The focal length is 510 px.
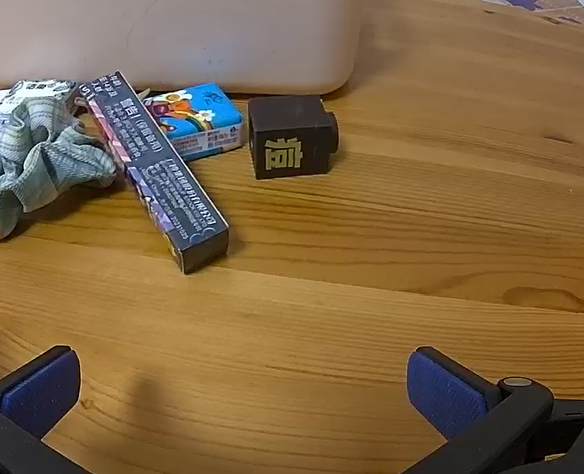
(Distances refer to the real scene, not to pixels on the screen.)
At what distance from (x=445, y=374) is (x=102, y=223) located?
0.19m

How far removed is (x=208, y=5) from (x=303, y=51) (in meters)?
0.06

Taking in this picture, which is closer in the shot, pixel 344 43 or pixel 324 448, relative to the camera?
pixel 324 448

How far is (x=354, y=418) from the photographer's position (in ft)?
0.59

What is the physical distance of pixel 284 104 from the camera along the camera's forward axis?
26.5cm

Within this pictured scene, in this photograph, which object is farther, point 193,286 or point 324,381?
point 193,286

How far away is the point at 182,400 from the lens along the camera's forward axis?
0.18 metres

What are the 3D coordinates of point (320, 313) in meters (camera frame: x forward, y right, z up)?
(0.214, 0.012, -0.032)

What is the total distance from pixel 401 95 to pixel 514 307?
17.9 centimetres

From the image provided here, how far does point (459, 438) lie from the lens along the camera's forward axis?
74 mm

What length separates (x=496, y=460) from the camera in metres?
0.07

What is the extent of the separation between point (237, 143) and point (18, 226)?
12.9cm

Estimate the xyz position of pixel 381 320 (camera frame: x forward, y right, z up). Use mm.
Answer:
(212, 38, -35)

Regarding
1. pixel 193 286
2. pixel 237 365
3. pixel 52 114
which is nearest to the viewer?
pixel 237 365

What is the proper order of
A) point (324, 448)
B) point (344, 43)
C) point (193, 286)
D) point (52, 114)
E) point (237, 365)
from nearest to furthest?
point (324, 448)
point (237, 365)
point (193, 286)
point (52, 114)
point (344, 43)

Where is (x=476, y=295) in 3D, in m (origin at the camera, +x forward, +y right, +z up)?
(0.222, 0.084, -0.026)

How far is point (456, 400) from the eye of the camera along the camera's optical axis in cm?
10.6

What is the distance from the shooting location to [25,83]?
0.30m

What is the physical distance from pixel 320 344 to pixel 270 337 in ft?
0.07

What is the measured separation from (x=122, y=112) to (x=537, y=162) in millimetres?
246

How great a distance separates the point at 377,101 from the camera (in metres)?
0.33

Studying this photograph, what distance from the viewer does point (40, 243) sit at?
233mm

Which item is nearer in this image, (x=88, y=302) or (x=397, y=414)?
(x=397, y=414)
